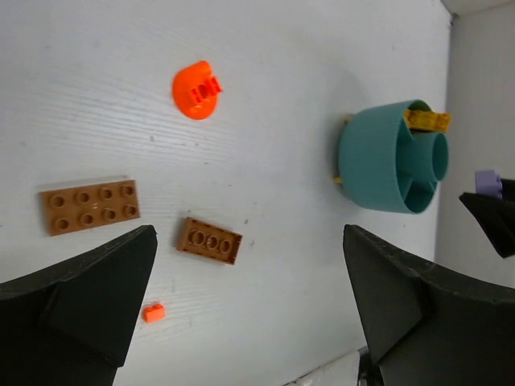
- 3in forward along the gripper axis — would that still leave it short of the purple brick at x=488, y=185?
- yes
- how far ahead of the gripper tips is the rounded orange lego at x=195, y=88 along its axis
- 16.6cm
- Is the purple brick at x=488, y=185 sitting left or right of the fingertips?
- right
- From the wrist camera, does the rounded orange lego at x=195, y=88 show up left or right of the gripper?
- left
